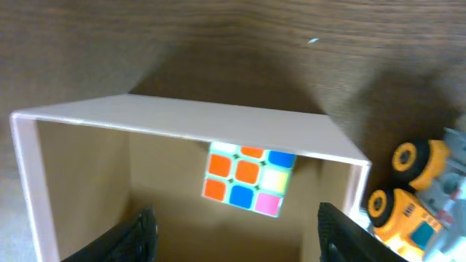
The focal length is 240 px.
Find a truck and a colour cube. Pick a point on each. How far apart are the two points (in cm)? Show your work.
Truck: at (418, 217), depth ≈ 15.4 cm
Colour cube: at (248, 171), depth ≈ 17.1 cm
Difference across the image ≈ 11.4 cm
Depth difference = 17.1 - 15.4 = 1.7 cm
Straight-line distance = √(difference across the image² + depth difference²) = √(11.4² + 1.7²) = 11.5 cm
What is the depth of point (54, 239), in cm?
16.5
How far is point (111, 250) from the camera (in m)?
0.065
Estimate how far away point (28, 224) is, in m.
0.307
